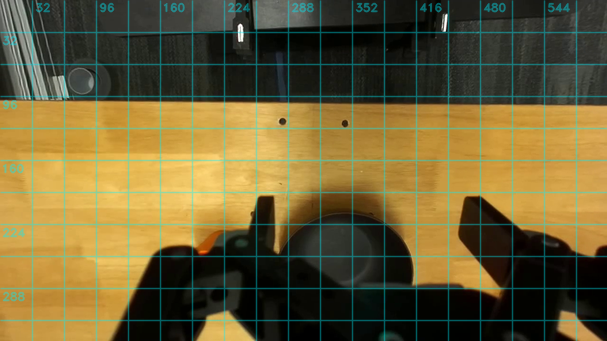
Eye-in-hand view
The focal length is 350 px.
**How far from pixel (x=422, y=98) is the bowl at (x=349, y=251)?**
Roughly 84.2 centimeters

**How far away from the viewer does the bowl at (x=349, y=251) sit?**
Roughly 48.6 centimeters

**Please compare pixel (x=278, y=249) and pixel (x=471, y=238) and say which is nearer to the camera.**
Pixel (x=471, y=238)

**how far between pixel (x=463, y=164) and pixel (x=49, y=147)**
Roughly 54.8 centimeters

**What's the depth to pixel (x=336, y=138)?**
Roughly 45.4 centimeters

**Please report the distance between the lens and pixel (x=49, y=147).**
Roughly 45.9 centimeters

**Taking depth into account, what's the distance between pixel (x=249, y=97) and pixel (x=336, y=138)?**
Roughly 78.9 centimeters

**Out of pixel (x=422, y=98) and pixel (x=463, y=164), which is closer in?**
Pixel (x=463, y=164)

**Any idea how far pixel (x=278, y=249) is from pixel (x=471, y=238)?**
Roughly 36.4 centimeters

